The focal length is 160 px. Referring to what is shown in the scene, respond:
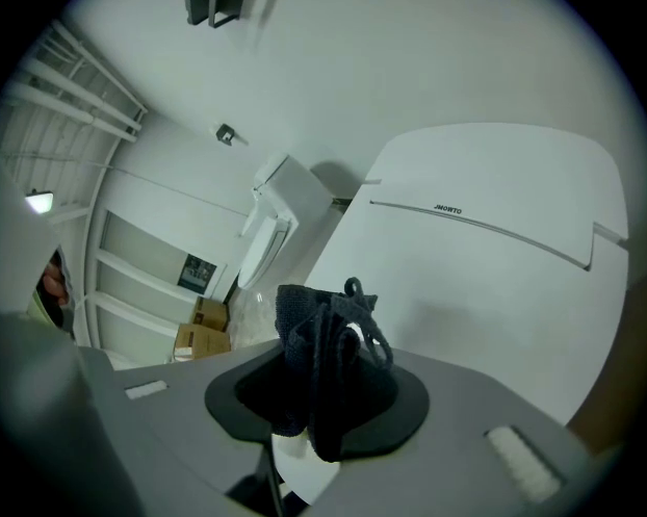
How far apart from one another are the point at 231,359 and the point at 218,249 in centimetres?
264.4

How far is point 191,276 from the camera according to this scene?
213.8 centimetres

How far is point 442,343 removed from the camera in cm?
11.4

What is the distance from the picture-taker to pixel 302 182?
0.642 m

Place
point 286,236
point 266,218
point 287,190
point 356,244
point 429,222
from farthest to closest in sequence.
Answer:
point 266,218
point 286,236
point 287,190
point 356,244
point 429,222

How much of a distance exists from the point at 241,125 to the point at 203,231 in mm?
1778

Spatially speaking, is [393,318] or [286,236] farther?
[286,236]

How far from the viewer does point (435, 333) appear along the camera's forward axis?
12.3 cm

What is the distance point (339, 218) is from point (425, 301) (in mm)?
764

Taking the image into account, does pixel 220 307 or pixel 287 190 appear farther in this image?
pixel 220 307

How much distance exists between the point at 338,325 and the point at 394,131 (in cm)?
53.7

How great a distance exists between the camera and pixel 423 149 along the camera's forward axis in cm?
20.9

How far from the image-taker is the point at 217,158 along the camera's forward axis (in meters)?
1.694

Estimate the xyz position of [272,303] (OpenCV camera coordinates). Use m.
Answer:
(-0.480, 0.419, 1.392)

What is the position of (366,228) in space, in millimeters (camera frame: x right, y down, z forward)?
(69, -48, 244)

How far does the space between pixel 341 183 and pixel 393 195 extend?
30.97 inches

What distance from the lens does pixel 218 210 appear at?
6.490ft

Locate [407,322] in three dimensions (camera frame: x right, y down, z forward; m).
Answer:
(0.088, 0.067, 0.147)

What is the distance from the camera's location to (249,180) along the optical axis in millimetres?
2007

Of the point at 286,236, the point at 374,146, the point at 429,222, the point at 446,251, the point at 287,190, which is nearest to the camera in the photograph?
the point at 446,251

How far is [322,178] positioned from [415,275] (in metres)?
1.023

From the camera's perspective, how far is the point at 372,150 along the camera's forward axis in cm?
49.7

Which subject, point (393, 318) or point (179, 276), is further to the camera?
point (179, 276)
